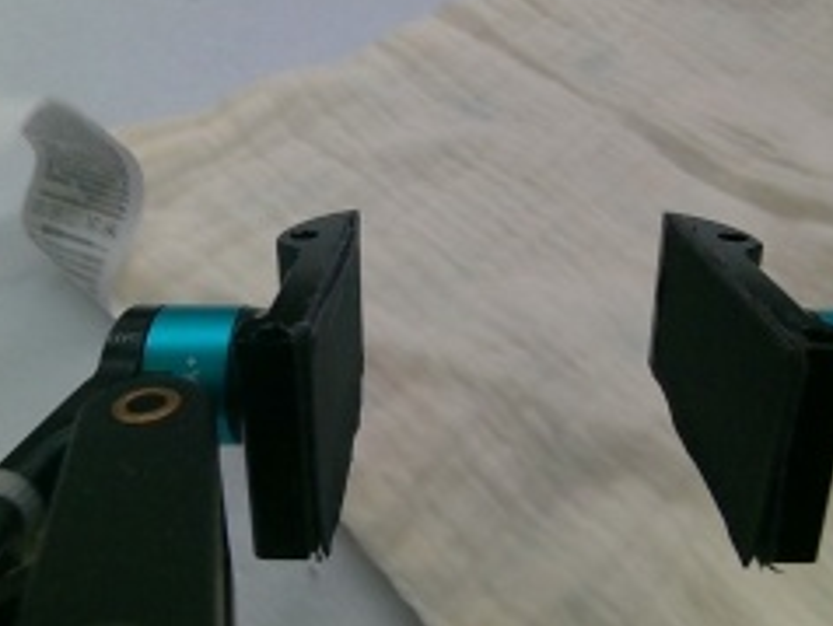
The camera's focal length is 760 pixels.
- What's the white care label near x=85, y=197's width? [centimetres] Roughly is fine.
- The width of the white care label near x=85, y=197 is 3cm.
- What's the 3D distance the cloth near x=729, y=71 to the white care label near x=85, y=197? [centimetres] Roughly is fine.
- The distance from the cloth near x=729, y=71 to the white care label near x=85, y=197 is 20cm.
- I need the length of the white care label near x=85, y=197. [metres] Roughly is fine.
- Taking its longest dimension, the white care label near x=85, y=197 measures about 0.04m.
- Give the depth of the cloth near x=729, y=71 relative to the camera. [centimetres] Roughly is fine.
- Looking through the camera, the cloth near x=729, y=71 is about 25cm away.
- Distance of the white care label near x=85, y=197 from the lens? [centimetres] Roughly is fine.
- Looking through the camera, the white care label near x=85, y=197 is about 18cm away.
